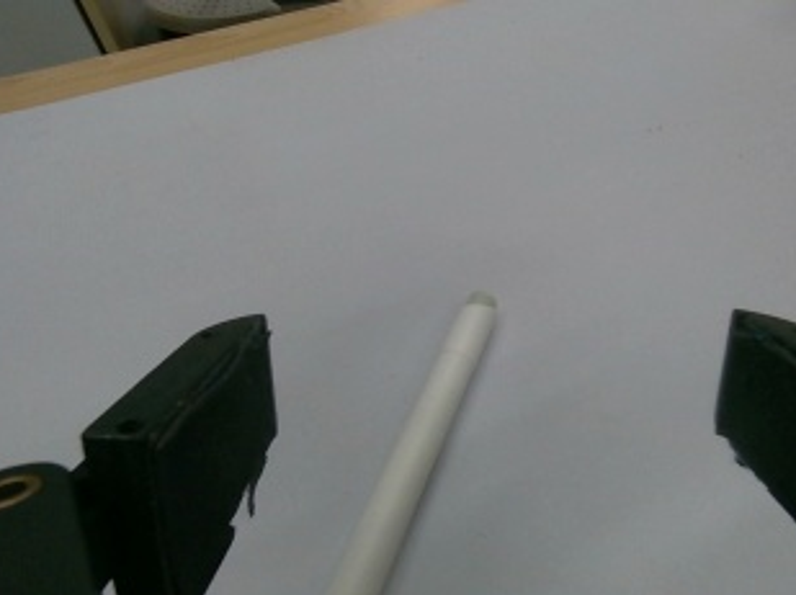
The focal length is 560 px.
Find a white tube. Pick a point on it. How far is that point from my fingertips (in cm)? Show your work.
Where the fingertips would meet: pixel (483, 346), depth ≈ 11.4 cm
White tube: pixel (395, 495), depth ≈ 16.1 cm
Forward = object depth − fingertip depth = 16.1 − 11.4 = 4.7 cm
Right of the fingertips ≈ -2.1 cm
Down from the fingertips ≈ 4.6 cm
Straight-line distance = √(forward² + right² + down²) = √(4.7² + (-2.1)² + 4.6²) = 6.9 cm
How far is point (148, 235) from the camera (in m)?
0.24
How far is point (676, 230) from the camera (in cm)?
23.0
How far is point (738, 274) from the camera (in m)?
0.21
